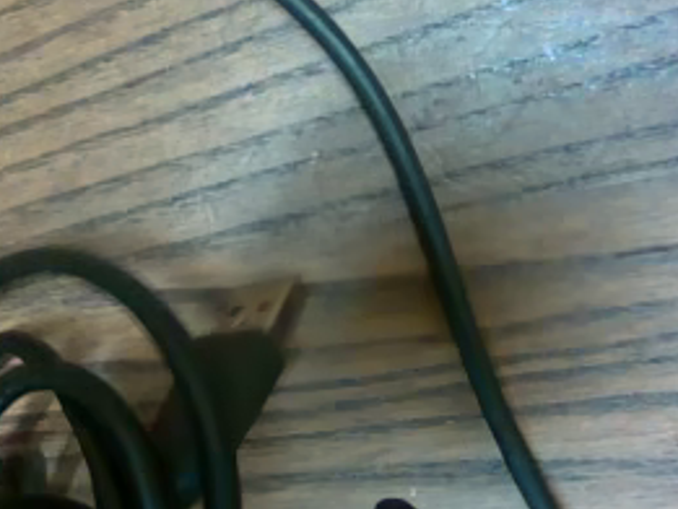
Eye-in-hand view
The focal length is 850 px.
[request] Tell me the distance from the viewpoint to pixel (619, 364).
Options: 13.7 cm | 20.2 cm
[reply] 13.7 cm
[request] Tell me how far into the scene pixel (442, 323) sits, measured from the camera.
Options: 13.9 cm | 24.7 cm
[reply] 13.9 cm
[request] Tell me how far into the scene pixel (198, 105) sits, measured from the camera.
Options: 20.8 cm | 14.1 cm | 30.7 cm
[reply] 14.1 cm
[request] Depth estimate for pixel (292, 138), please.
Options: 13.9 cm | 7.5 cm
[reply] 13.9 cm
